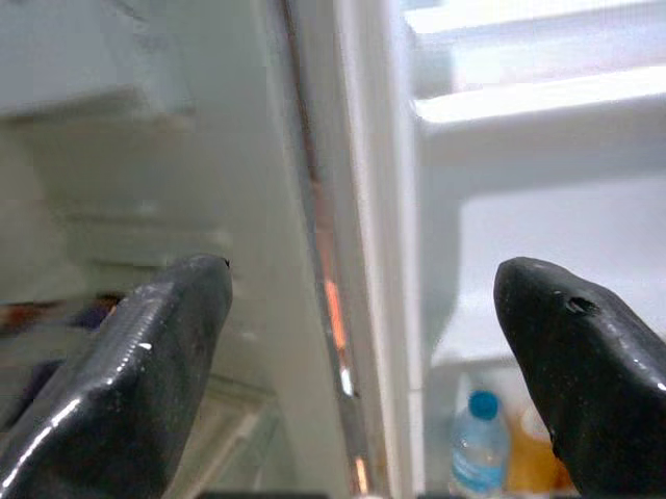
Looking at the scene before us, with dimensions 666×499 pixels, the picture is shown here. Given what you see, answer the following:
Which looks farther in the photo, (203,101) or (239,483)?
(239,483)

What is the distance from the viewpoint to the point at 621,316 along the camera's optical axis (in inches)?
2.66

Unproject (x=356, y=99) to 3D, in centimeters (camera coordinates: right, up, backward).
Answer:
(1.0, 8.7, -24.4)

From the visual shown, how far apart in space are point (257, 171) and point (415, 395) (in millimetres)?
217

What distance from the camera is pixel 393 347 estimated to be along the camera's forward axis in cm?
32.1

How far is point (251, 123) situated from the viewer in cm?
30.0

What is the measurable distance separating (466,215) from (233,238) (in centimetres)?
20.1

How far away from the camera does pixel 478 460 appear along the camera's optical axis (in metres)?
0.427

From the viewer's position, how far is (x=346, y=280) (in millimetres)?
366

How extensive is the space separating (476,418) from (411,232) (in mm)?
279

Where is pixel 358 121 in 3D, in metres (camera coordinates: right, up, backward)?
(0.011, 0.076, -0.251)

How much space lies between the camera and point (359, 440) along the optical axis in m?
0.507

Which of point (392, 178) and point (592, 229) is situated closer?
point (392, 178)

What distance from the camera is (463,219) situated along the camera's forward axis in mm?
299

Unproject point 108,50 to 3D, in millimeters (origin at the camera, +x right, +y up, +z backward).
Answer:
(-143, 123, -256)

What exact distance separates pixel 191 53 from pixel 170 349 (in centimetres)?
26.8

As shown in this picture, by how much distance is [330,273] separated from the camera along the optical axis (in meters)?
0.368

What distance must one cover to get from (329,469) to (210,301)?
0.559m

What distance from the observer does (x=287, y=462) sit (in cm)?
55.2

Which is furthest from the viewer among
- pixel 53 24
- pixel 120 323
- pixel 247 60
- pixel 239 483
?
pixel 239 483

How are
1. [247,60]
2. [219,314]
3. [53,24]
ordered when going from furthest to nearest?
[247,60] → [53,24] → [219,314]

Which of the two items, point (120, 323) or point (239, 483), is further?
point (239, 483)

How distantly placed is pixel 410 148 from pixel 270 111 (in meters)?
0.122
